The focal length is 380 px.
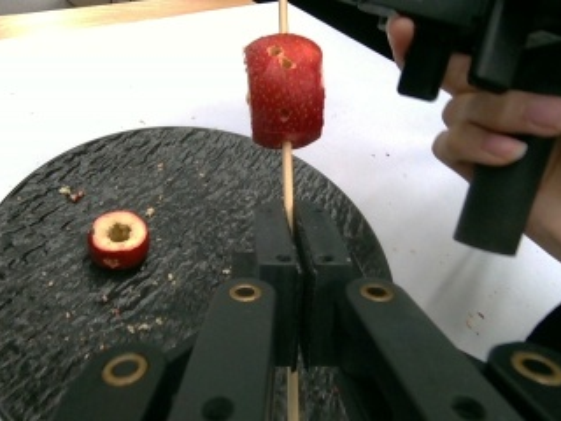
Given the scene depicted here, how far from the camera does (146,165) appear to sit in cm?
23.5

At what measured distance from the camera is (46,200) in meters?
0.192

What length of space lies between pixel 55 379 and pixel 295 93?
141mm

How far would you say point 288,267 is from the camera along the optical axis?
7.2 centimetres

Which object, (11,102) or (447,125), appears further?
(11,102)

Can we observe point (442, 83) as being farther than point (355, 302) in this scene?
Yes

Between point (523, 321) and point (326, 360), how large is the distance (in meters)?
0.230

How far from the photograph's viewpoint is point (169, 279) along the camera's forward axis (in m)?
0.191

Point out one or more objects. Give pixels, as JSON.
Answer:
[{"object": "thin wooden skewer", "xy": [288, 179]}]

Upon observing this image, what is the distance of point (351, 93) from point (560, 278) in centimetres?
24.4

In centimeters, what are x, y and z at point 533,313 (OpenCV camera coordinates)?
(16.1, 6.6, 25.7)

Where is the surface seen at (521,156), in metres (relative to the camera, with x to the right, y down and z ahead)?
(0.090, -0.020, 0.151)

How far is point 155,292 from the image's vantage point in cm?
18.5

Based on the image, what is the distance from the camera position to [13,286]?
0.157 meters

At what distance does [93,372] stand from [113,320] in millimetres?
129

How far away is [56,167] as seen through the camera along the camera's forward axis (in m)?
0.206

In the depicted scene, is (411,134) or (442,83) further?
(411,134)

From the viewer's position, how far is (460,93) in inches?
6.62
